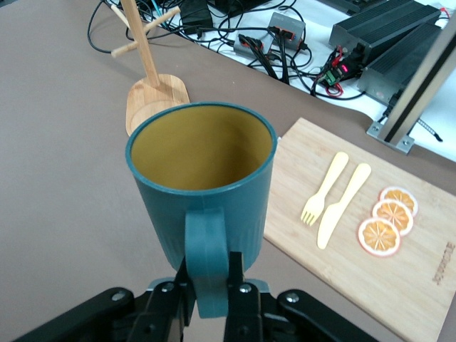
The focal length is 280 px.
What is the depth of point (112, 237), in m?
0.441
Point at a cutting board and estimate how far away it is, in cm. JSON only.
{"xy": [404, 288], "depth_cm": 36.8}
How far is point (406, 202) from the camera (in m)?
0.429
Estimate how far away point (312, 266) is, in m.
0.390
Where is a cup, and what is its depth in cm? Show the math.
Location: (200, 157)
Opposite edges: (183, 105), (250, 265)
Span in the image = sqrt((250 - 183)^2 + (265 - 105)^2) = 173 px
Real span: about 11.0 cm
Distance from the camera = focal length * real span / span in the image = 280 * 11.0 / 173 = 17.8 cm
